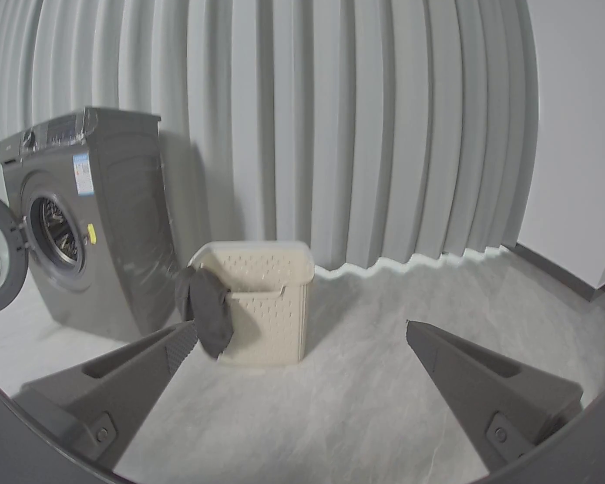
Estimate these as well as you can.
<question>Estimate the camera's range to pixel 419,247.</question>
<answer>127.9 centimetres</answer>
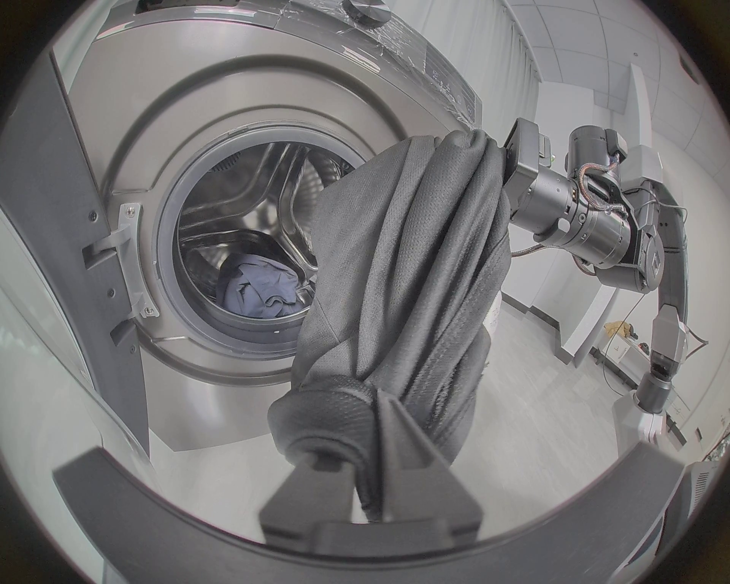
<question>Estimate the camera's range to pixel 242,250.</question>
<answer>44.6 centimetres</answer>
